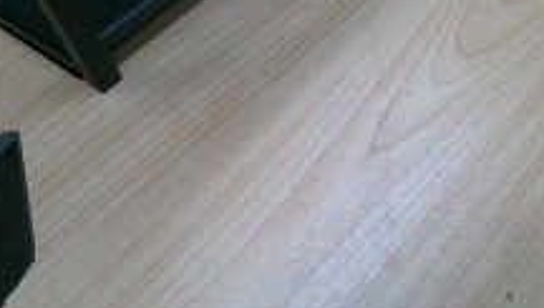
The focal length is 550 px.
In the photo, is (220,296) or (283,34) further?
(283,34)

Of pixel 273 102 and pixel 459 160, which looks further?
pixel 273 102

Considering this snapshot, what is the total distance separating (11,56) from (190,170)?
0.111 metres

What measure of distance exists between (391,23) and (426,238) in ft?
0.271

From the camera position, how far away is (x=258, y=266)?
132 millimetres

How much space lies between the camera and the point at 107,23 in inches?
7.74

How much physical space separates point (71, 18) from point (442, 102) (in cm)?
11.3

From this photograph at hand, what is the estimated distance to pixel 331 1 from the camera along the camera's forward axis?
0.647ft

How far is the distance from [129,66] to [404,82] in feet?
0.315

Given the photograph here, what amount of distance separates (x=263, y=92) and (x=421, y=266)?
2.92 inches

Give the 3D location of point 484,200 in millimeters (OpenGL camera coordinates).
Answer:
(49, -11, -132)

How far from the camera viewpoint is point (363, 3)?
7.55 inches

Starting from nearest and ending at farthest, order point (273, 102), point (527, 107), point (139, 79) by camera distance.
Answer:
point (527, 107) < point (273, 102) < point (139, 79)

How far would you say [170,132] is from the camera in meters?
0.168

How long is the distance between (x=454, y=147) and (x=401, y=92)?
0.025 m

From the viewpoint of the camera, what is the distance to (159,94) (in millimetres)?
181

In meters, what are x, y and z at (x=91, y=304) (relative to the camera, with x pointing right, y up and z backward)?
(-0.044, -0.037, -0.134)

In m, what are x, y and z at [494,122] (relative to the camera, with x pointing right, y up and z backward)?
(0.058, 0.008, -0.146)

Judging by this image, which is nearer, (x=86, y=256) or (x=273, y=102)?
(x=86, y=256)

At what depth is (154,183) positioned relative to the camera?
0.511ft

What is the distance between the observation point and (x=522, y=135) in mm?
142

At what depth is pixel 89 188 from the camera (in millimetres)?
160

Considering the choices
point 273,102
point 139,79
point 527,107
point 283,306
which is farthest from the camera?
point 139,79
